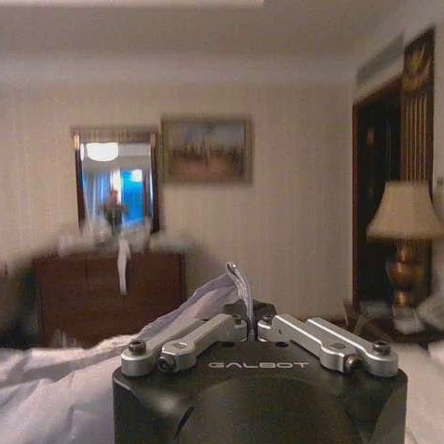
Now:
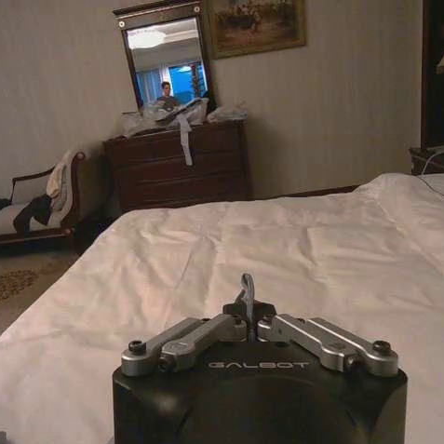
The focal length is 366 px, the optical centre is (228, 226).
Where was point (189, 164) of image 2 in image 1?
[123, 292]
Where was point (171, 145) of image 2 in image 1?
[107, 270]
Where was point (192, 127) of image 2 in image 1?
[132, 254]
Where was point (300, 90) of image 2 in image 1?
[243, 226]
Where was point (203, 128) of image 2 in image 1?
[143, 257]
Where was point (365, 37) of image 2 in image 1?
[303, 187]
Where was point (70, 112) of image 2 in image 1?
[3, 219]
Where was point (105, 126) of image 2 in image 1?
[40, 238]
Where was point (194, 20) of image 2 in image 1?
[148, 152]
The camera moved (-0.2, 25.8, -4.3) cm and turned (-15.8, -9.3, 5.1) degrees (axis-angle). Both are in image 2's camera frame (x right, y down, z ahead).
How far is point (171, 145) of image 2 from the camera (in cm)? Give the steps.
Match in image 1: (107, 270)
Lens distortion: small
With the camera's turn undone = (107, 270) rotated by (15.8, 9.3, -5.1) degrees = (170, 176)
Parallax in y = 176 - 145 = 31 px
Pixels from centre = 176 - 226 = -50 px
Depth = (focal length × move down - pixels from centre × move ahead) / parallax = (366 × 25.8 - (-50) × (-4.3)) / 31 = (9442.8 - 215) / 31 = 9227.8 / 31 = 297.7 cm
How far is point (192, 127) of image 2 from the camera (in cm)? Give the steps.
Match in image 1: (132, 254)
Lens distortion: small
With the camera's turn undone = (132, 254) rotated by (15.8, 9.3, -5.1) degrees = (191, 158)
Parallax in y = 158 - 127 = 31 px
Pixels from centre = 158 - 226 = -68 px
Depth = (focal length × move down - pixels from centre × move ahead) / parallax = (366 × 25.8 - (-68) × (-4.3)) / 31 = (9442.8 - 292.4) / 31 = 9150.4 / 31 = 295.2 cm
